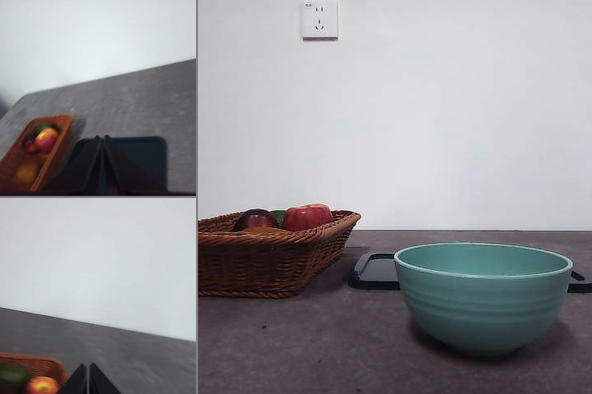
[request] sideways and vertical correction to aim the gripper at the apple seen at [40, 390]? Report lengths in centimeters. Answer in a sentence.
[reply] 9 cm to the left and 22 cm down should do it.
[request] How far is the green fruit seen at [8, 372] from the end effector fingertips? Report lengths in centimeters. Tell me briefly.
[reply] 39 cm.
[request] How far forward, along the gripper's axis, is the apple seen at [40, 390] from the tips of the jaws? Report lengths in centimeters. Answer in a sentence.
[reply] That'd be 27 cm.
